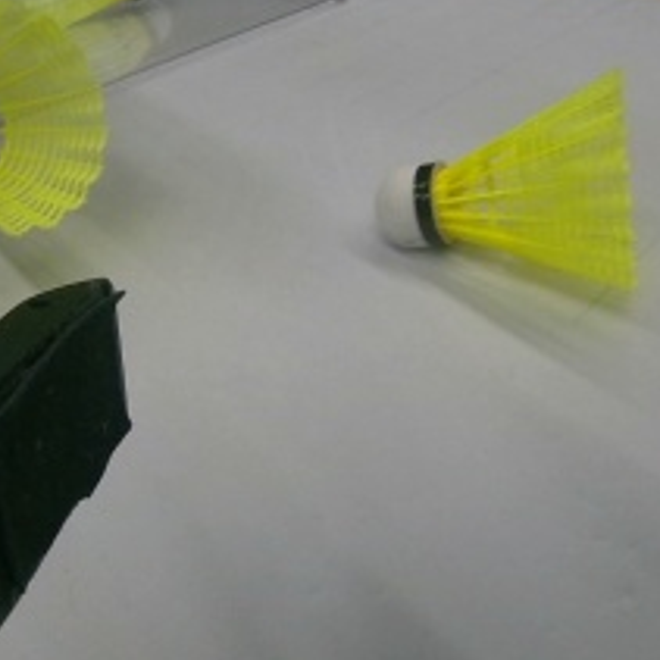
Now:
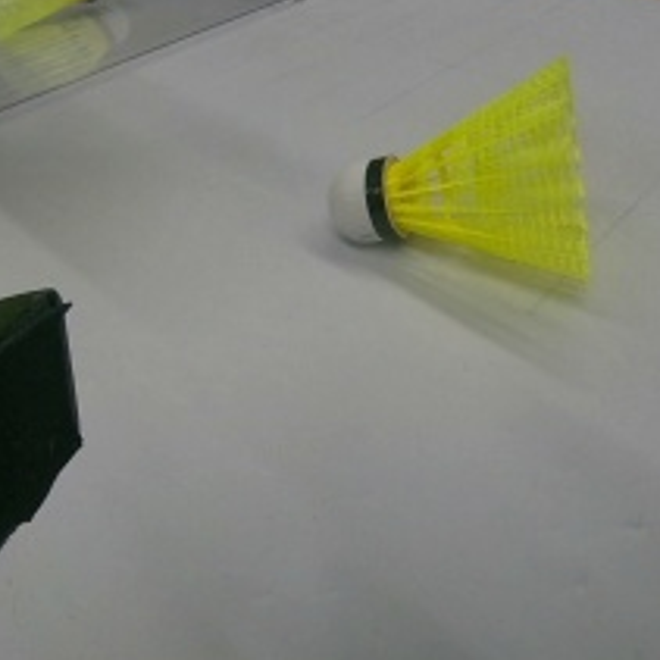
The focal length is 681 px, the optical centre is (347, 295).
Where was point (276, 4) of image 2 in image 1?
[319, 5]
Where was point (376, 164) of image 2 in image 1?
[425, 170]
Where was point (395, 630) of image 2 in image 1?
[443, 632]
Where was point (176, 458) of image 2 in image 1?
[226, 454]
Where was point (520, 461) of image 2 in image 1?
[566, 470]
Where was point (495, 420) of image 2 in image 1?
[541, 428]
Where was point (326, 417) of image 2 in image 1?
[373, 419]
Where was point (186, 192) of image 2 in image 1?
[231, 191]
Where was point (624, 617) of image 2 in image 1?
out of view
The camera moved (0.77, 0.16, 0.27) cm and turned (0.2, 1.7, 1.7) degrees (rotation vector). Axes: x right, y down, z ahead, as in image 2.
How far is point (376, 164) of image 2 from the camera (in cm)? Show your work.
In image 1: (425, 170)
Lens distortion: small
Corrected for the turn = (425, 170) rotated by (-0.2, -1.7, -1.7) degrees = (401, 171)
Parallax in x = 401 - 376 = 25 px
Pixels from centre = 401 - 347 = 54 px
Depth = (focal length * move right - pixels from centre * move ahead) / parallax = (681 * 0.77 - 54 * 0.27) / 25 = (524.37 - 14.58) / 25 = 509.79 / 25 = 20.4 cm
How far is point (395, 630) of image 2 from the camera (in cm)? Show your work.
In image 1: (443, 632)
Lens distortion: small
Corrected for the turn = (443, 632) rotated by (-0.2, -1.7, -1.7) degrees = (433, 631)
Parallax in x = 433 - 395 = 38 px
Pixels from centre = 433 - 347 = 86 px
Depth = (focal length * move right - pixels from centre * move ahead) / parallax = (681 * 0.77 - 86 * 0.27) / 38 = (524.37 - 23.22) / 38 = 501.15 / 38 = 13.2 cm
